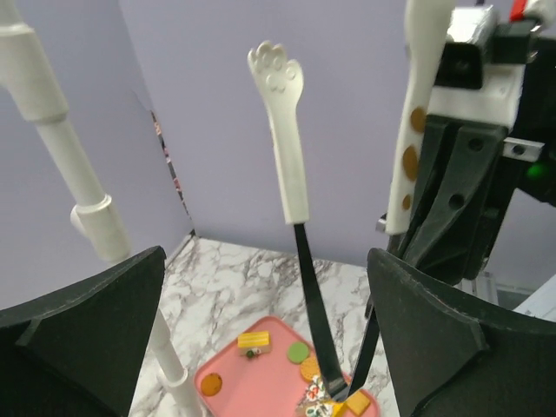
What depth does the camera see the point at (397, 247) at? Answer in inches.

7.6

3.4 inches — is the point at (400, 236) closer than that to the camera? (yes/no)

no

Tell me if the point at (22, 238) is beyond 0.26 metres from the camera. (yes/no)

yes

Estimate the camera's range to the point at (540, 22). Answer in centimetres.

17.4

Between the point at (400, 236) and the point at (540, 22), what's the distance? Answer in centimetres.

13.2

